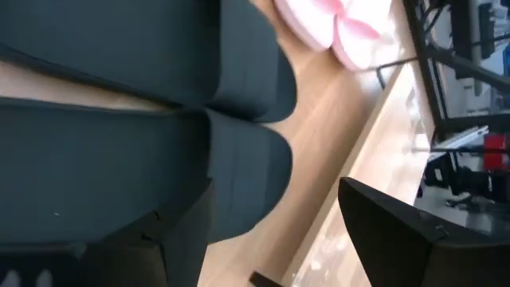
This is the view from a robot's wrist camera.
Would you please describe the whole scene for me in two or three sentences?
A pair of dark slide sandals lies on a light brown, wood-like surface, with something pink partly visible at the top edge. The dark fingers of a gripper reach in from the bottom of the view. Beyond the edge of the surface, the background is cluttered and blurry, with dark frame-like shapes and a patch of red.
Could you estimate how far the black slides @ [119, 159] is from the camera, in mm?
Around 163 mm.
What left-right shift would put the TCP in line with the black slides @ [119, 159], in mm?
Left 97 mm.
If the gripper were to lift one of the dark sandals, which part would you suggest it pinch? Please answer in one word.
Strap
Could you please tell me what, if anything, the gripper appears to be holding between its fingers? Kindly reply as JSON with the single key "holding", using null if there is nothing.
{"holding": null}
